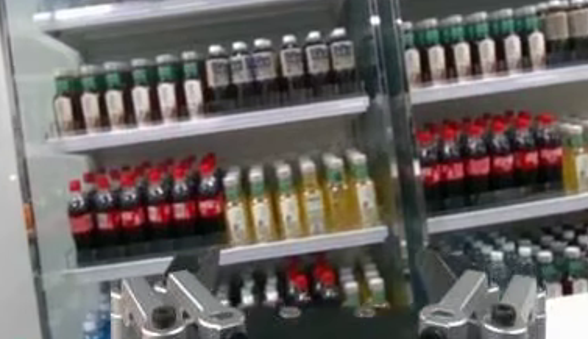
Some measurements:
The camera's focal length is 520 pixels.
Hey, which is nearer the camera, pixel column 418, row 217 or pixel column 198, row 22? It looks like pixel column 418, row 217 is nearer.
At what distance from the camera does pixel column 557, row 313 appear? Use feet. Roughly 2.0 feet.
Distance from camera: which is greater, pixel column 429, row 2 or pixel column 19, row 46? Pixel column 429, row 2 sits farther back.
